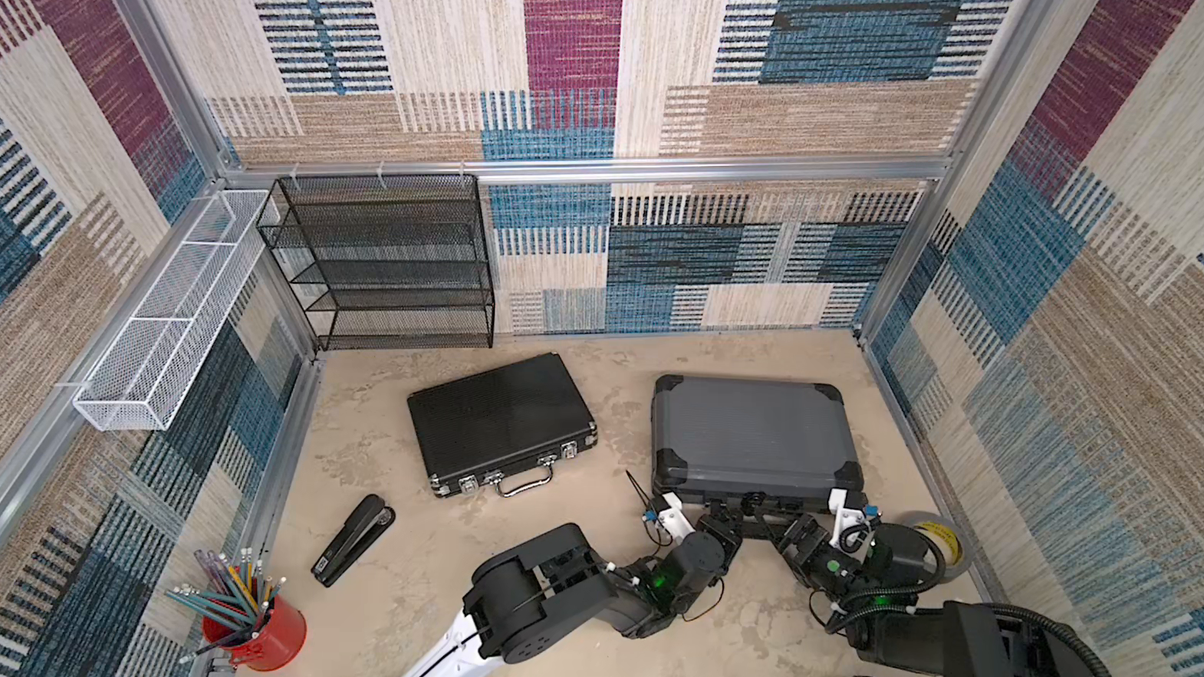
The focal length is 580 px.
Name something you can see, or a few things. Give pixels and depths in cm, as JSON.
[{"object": "grey poker case", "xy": [783, 443], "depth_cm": 93.8}, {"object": "white wire mesh basket", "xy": [143, 376], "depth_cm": 72.1}, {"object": "black wire mesh shelf", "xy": [370, 262], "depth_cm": 111.3}, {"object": "red pencil cup", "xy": [280, 631], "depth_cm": 86.5}, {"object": "black stapler", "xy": [365, 527], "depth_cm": 92.3}, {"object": "grey yellow tape roll", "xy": [955, 544], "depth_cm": 91.1}]
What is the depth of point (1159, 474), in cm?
64.9
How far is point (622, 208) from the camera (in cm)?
104.4
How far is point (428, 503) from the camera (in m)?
0.985
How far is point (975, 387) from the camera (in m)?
0.943
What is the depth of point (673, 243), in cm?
110.3
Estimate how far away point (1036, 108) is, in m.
0.812
